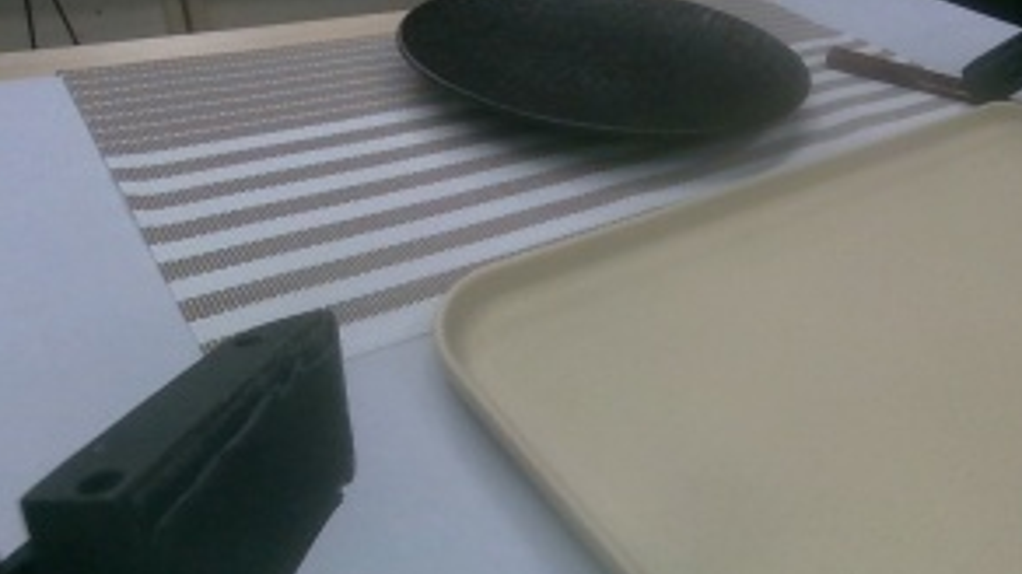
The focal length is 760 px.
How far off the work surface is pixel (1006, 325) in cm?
0 cm.

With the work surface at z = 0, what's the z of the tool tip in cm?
8 cm.

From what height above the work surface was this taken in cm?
16 cm.

